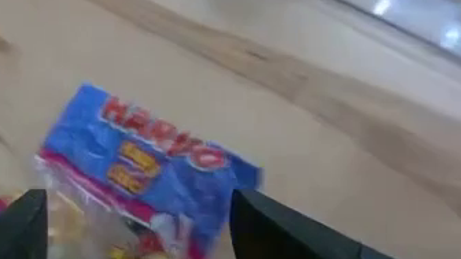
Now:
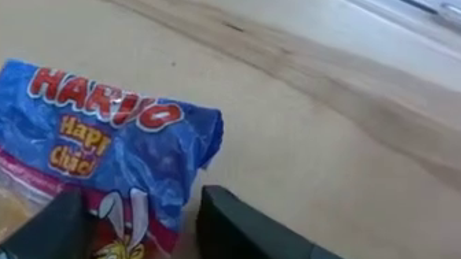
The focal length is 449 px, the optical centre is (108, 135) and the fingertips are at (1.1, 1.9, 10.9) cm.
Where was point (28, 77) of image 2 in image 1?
[99, 103]
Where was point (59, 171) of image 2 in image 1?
[113, 184]
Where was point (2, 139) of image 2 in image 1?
[71, 153]
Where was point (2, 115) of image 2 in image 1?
[74, 134]
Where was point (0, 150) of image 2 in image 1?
[69, 162]
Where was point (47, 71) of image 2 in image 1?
[115, 100]
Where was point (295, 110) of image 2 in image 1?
[306, 129]
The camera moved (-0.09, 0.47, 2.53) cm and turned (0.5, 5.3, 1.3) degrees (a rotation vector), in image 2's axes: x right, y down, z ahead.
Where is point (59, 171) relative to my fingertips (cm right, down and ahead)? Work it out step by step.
Same point in image 1: (113, 184)
Lens distortion: too large to triangulate
Depth by eye ≈ 10.6 cm
Right of the camera = (x − centre x) × depth ÷ focal length = (59 − 108) × 10.6 ÷ 449 = -1.2 cm
Down from the camera = (y − centre y) × depth ÷ focal length = (171 − 135) × 10.6 ÷ 449 = 0.8 cm
Offset = (right, down, depth) − fingertips = (-1.2, 0.8, 10.6) − (1.1, 1.9, 10.9) = (-2.3, -1.1, -0.3) cm
If I closed now, would that point be between the fingertips? maybe
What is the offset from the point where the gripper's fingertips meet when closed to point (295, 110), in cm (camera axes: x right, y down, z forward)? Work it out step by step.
Same point in image 1: (306, 129)
Lens distortion: small
Without the rotation = (306, 129) rotated by (-0.5, -5.3, -1.3) degrees = (258, 129)
Shift in x = 258 − 295 = -37 px
Pixels from centre = 258 − 108 = 150 px
Depth = (focal length × move right − pixels from centre × move ahead) ÷ shift = (449 × (-0.09) − 150 × 2.53) ÷ (-37) = (-40.41 − 379.5) ÷ (-37) = -419.91 ÷ (-37) = 11.3 cm
Right of the camera = (x − centre x) × depth ÷ focal length = (295 − 108) × 11.3 ÷ 449 = 4.7 cm
Down from the camera = (y − centre y) × depth ÷ focal length = (110 − 135) × 11.3 ÷ 449 = -0.6 cm
Offset = (right, down, depth) − fingertips = (4.7, -0.6, 11.3) − (1.1, 1.9, 10.9) = (3.6, -2.5, 0.4) cm
If I closed now, would that point be between the fingertips? no
